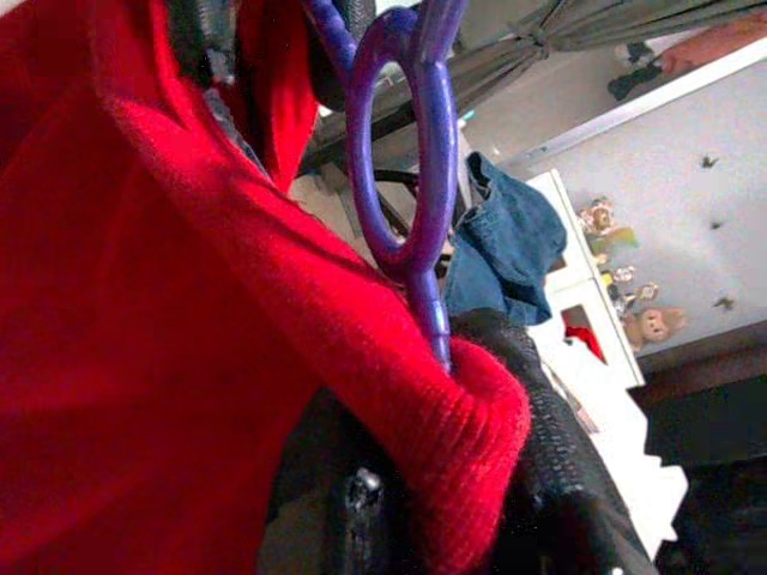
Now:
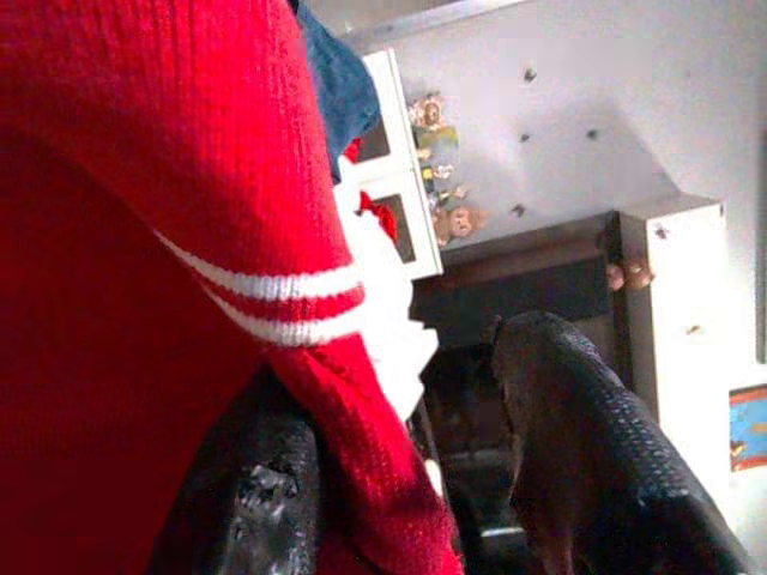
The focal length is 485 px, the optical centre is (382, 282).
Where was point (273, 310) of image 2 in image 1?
moved
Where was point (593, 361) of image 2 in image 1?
on the gripper
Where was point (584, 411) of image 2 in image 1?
on the gripper
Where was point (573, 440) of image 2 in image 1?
on the gripper
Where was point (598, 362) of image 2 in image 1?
on the gripper
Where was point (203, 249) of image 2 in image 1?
on the gripper
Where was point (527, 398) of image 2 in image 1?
on the gripper
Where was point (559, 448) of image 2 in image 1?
on the gripper
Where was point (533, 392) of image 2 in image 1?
on the gripper
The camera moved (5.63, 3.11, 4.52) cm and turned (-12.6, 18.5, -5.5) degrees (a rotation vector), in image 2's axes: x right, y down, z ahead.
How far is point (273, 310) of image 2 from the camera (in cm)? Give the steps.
Same point in image 1: it moved, so can't triangulate
Depth ≈ 6.2 cm
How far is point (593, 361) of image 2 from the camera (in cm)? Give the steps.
Same point in image 1: it moves with the camera, so can't triangulate
Depth ≈ 7.5 cm
